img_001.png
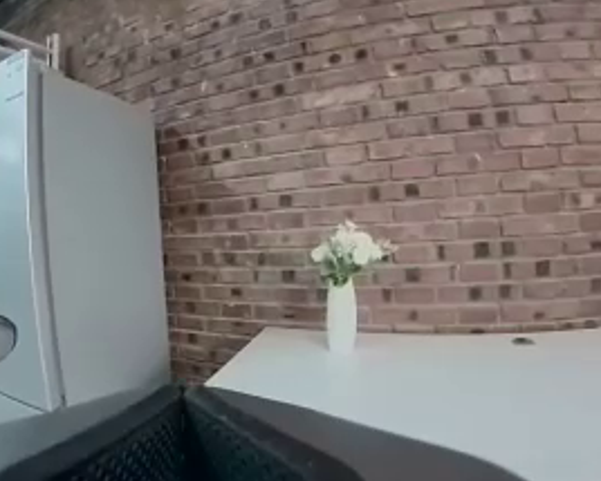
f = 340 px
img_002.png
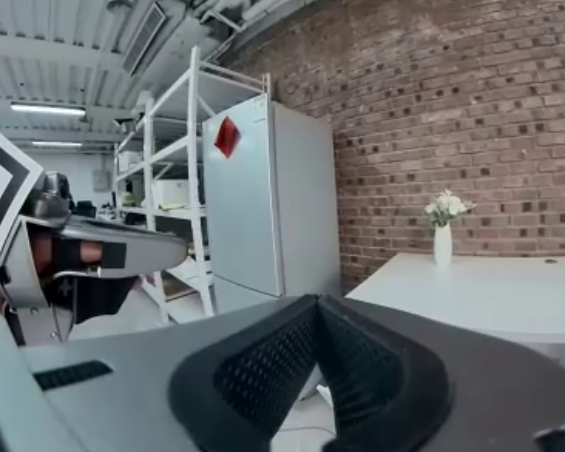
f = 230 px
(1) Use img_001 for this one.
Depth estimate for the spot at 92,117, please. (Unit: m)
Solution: 0.737
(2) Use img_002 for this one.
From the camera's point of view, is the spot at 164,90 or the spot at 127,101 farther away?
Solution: spot at 127,101
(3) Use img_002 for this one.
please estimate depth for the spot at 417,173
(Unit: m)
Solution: 1.014
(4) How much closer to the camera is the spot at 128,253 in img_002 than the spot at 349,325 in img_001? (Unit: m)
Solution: 0.700
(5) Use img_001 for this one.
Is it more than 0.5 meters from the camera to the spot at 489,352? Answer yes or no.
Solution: yes
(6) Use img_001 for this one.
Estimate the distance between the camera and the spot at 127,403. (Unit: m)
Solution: 0.084
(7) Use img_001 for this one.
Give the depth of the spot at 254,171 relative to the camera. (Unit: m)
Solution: 1.050
